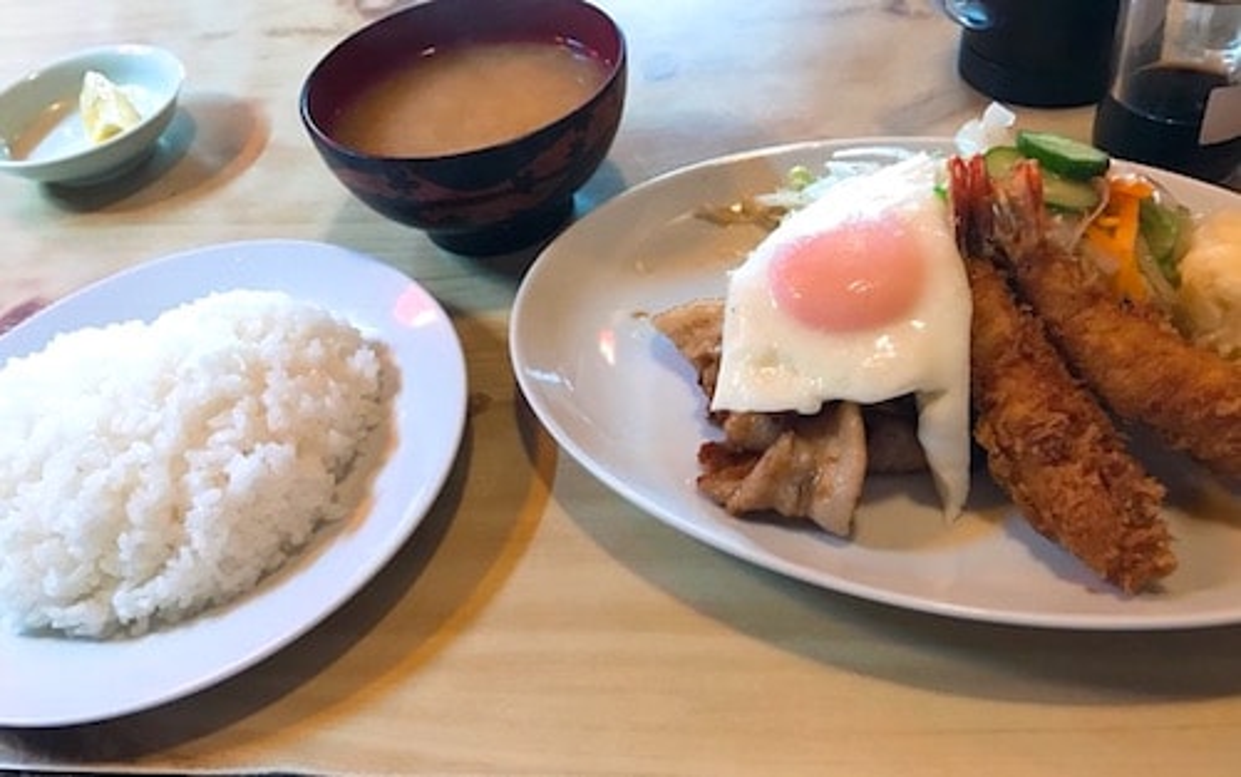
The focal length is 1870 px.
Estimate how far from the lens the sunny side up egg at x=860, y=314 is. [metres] I'd estimate 0.531 metres.
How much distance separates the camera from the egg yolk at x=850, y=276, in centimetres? Roughly 53.6 centimetres.
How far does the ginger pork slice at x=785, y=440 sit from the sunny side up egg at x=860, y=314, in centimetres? approx 4.2 centimetres
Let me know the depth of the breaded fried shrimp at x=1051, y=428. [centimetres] Around 51.2 centimetres.
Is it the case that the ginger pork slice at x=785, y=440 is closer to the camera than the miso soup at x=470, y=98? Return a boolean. True
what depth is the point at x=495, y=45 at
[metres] It's roughly 0.680 metres from the lens.
